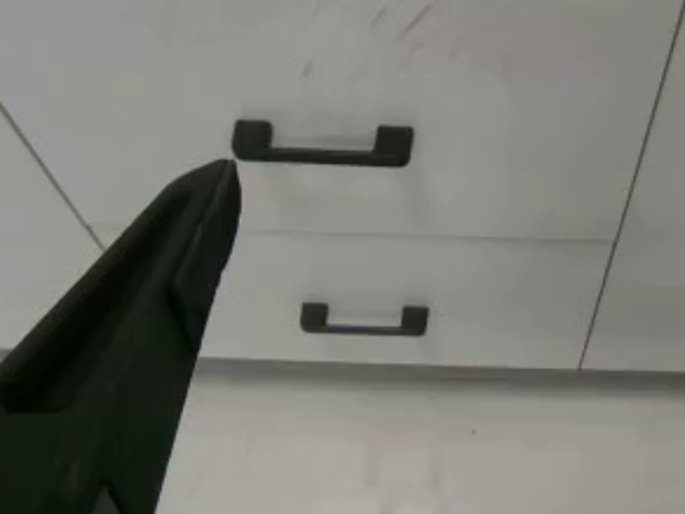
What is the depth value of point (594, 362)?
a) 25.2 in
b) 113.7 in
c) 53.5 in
a) 25.2 in
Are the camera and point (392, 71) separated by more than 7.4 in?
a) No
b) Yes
b) Yes
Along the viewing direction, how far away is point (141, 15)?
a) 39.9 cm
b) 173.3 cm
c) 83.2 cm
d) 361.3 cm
a) 39.9 cm
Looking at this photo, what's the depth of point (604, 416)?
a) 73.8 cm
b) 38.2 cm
a) 73.8 cm
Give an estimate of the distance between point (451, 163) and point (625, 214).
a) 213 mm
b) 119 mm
b) 119 mm
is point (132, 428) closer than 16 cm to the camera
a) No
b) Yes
b) Yes
